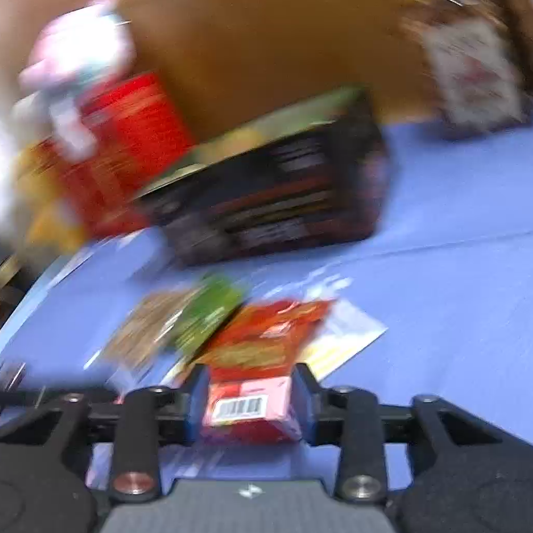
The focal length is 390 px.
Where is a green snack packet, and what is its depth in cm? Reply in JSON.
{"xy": [218, 298], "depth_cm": 25.9}
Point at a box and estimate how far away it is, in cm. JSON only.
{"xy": [302, 177], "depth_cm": 22.7}
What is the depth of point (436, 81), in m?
0.257
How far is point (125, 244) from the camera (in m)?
0.498
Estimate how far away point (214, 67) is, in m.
0.432
